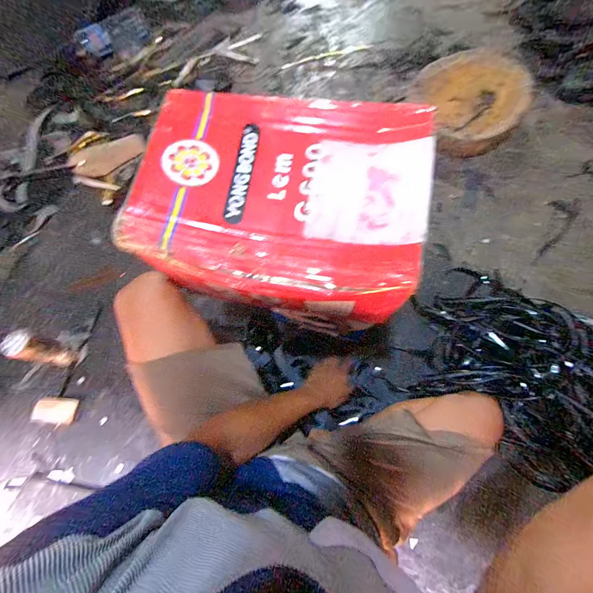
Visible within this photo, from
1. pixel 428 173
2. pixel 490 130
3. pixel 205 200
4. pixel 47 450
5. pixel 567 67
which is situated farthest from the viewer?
pixel 567 67

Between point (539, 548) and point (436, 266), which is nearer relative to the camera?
point (539, 548)

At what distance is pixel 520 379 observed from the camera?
2.027 feet

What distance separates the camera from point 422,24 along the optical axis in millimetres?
1176

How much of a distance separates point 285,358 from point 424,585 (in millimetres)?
522

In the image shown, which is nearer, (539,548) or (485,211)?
(539,548)

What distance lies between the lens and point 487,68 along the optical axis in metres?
0.95

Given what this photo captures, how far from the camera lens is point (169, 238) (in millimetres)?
335

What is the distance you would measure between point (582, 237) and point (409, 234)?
82.7 cm

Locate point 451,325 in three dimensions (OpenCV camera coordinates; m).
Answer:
(0.380, 0.072, 0.715)

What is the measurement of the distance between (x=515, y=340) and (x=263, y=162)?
65.6 cm

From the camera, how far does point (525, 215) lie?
0.85 meters

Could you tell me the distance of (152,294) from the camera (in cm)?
43.8

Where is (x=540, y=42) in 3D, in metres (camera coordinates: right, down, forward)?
(0.876, -0.913, 1.046)

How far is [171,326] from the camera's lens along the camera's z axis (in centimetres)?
45.4

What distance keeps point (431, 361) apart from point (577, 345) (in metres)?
0.28

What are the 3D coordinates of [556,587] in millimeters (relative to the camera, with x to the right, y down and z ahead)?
(271, 303, 304)

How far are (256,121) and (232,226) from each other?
146 millimetres

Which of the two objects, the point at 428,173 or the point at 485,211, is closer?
the point at 428,173

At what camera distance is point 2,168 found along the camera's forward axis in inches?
32.78

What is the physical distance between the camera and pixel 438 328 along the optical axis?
28.40 inches

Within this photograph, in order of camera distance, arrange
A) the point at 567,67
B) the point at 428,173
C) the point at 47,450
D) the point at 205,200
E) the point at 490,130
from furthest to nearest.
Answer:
1. the point at 567,67
2. the point at 490,130
3. the point at 47,450
4. the point at 205,200
5. the point at 428,173

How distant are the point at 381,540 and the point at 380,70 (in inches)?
54.46
